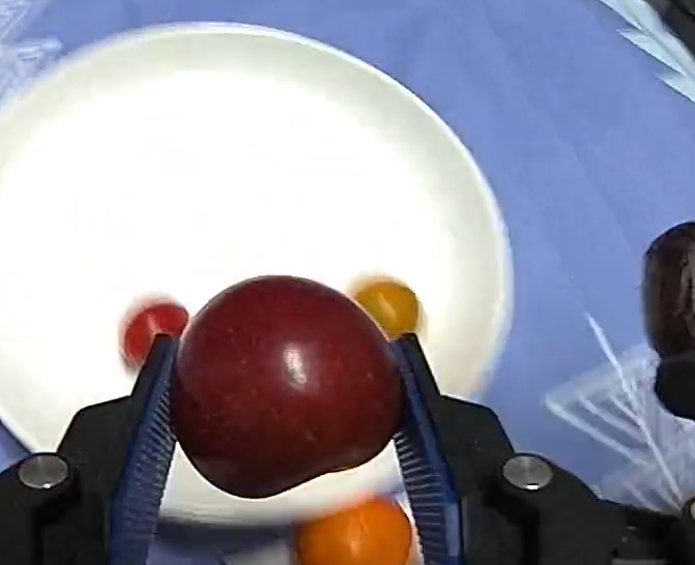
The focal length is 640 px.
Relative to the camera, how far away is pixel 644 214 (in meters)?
0.367

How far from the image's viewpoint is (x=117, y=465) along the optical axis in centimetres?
8.2

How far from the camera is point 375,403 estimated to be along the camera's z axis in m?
0.104

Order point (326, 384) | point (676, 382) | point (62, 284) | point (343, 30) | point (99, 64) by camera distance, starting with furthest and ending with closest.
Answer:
1. point (343, 30)
2. point (99, 64)
3. point (62, 284)
4. point (676, 382)
5. point (326, 384)

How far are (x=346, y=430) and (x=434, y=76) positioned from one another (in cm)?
33.2

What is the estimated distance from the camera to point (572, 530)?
72 millimetres

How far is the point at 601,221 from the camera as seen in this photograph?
1.174ft

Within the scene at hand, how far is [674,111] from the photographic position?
41.8 centimetres

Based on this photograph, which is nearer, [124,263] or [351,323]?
[351,323]

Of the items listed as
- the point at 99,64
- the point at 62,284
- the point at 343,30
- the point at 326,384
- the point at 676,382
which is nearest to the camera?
the point at 326,384

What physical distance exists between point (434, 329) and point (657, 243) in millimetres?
159

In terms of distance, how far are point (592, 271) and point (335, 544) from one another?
211 millimetres

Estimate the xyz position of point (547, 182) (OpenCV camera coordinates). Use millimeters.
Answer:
(120, -57, 363)

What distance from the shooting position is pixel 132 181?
0.301 m

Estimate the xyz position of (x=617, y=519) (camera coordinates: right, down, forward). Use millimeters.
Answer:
(37, 33, 77)

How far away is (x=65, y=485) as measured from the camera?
0.245ft

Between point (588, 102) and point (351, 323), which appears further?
point (588, 102)

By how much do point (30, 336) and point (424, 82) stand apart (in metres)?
0.274

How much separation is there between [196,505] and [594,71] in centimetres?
38.7

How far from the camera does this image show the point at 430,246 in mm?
316

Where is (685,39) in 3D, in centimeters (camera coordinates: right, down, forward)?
(75.8, -50.0, 118.5)

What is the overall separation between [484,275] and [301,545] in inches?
5.77

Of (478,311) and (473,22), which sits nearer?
(478,311)
